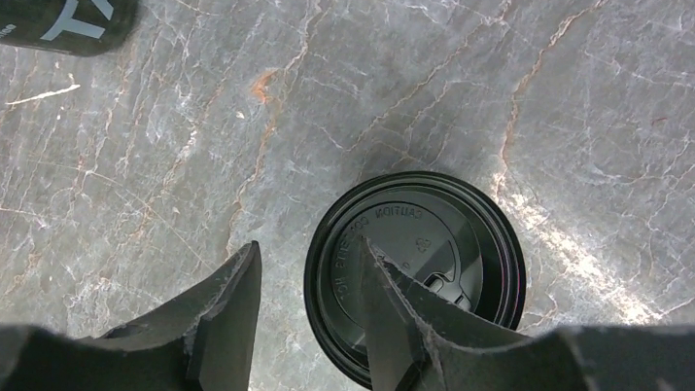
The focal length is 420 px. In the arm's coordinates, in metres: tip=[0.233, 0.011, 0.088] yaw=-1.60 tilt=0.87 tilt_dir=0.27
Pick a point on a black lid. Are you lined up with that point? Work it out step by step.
Black lid: pixel (439, 233)
Spot straight below the gripper: (335, 238)
Error right in the picture ≈ 0.042 m
Error up in the picture ≈ 0.003 m
Picture right, in the arm's axes = (cos(yaw), sin(yaw)) = (cos(-1.60), sin(-1.60)) = (-0.029, -1.000)
Picture up, in the arm's axes = (-sin(yaw), cos(yaw)) = (1.000, -0.029)
Move = error right × picture right + error up × picture up = 0.042 × (-0.029, -1.000) + 0.003 × (1.000, -0.029) = (0.002, -0.042) m
New position = tip + move = (0.233, 0.011) + (0.002, -0.042) = (0.235, -0.031) m
Distance to move = √(0.002² + (-0.042)²) = 0.042 m
Lined up (within 0.02 m)? 0.042 ≥ 0.02, so no
